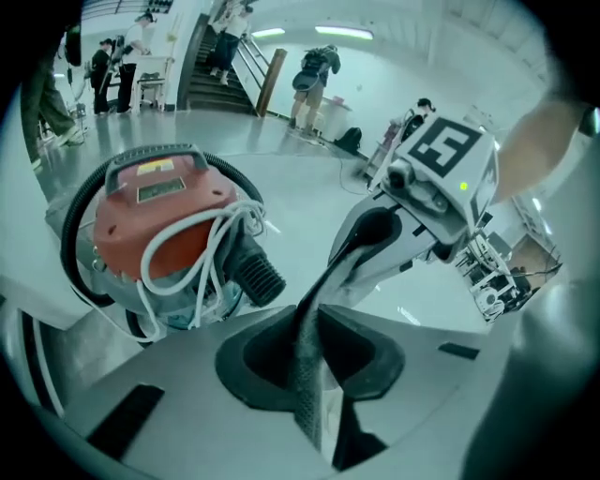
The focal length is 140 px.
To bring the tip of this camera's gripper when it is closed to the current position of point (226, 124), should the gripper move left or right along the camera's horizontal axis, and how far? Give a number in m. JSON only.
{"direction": "left", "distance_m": 0.677}

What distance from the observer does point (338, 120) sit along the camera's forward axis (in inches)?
84.40

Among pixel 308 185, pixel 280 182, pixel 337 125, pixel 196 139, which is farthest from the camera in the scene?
pixel 337 125

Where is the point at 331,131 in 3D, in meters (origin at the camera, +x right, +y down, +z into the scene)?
(0.546, -2.011, 2.268)

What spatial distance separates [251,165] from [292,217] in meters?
0.375

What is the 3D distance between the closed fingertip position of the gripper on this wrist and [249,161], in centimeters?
74.3

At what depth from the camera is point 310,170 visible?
44.03 inches

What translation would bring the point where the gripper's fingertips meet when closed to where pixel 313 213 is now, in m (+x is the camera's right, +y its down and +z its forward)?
(0.070, -0.228, 0.867)

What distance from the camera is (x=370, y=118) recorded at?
200.9 centimetres

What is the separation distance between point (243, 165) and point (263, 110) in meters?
2.256

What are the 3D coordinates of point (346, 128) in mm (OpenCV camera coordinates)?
(880, -2193, 2348)

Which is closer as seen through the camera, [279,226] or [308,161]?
[279,226]

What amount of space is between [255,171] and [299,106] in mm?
2677

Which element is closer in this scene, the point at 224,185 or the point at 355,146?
the point at 224,185

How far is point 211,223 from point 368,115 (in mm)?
3232

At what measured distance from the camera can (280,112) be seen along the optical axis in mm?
2939

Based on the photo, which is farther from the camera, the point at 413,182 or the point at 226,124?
the point at 226,124

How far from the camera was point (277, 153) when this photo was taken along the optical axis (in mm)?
780

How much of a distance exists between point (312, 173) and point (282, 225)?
0.662 meters

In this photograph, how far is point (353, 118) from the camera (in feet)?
7.106

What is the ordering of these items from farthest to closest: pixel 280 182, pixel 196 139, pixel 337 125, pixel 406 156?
1. pixel 337 125
2. pixel 280 182
3. pixel 196 139
4. pixel 406 156

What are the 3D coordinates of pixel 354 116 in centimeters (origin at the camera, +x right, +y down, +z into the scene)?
(101.2, -235.2, 213.8)

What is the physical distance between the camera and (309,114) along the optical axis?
217.4 cm

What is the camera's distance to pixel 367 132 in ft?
7.125

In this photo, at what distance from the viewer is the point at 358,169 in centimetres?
219.0

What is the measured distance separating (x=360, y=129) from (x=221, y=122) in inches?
96.28
